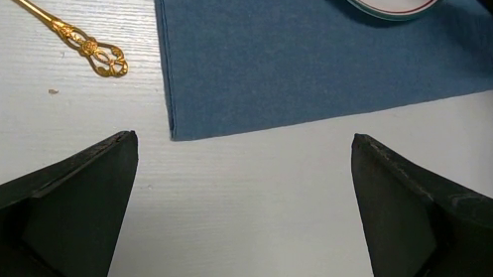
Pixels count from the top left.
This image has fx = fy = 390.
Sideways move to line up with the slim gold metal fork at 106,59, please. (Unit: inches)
Left: 5 in.
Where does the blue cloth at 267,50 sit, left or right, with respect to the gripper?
Right.
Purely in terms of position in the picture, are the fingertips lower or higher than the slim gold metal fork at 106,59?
Lower.
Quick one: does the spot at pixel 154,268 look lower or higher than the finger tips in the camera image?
Lower.
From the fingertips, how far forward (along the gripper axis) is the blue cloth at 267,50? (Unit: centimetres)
Approximately 18 cm.
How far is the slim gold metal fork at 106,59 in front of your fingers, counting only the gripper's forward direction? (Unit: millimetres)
Approximately 137 mm.
